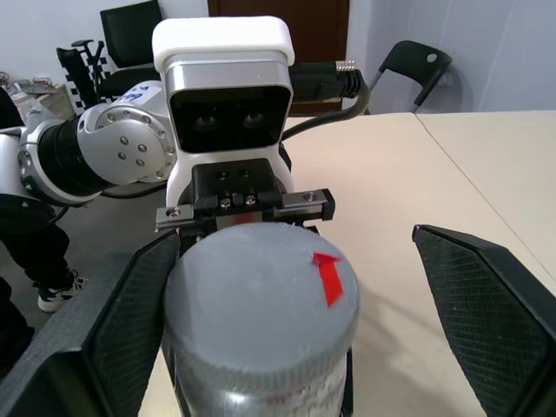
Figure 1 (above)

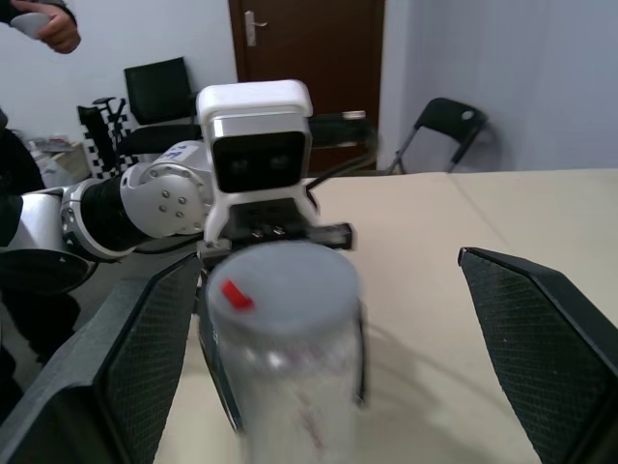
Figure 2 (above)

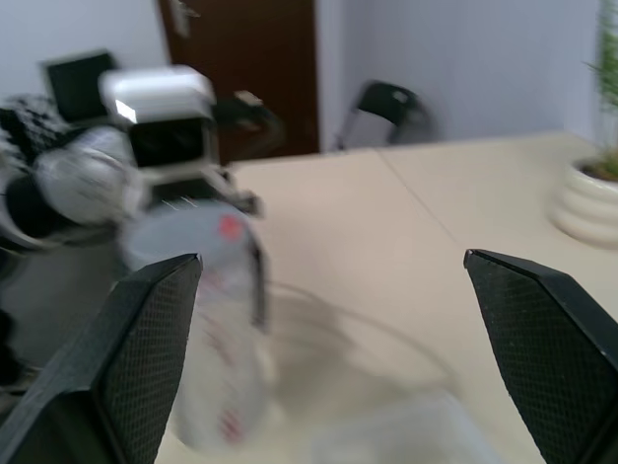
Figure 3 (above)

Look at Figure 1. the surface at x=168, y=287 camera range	0.088 m
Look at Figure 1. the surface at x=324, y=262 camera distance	0.088 m
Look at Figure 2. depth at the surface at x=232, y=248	0.179 m
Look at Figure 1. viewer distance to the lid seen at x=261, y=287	0.082 m
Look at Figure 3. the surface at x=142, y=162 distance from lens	0.205 m
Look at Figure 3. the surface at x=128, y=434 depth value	0.061 m
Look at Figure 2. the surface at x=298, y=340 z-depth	0.107 m
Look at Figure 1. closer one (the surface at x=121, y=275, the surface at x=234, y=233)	The surface at x=121, y=275
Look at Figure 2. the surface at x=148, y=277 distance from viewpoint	0.075 m
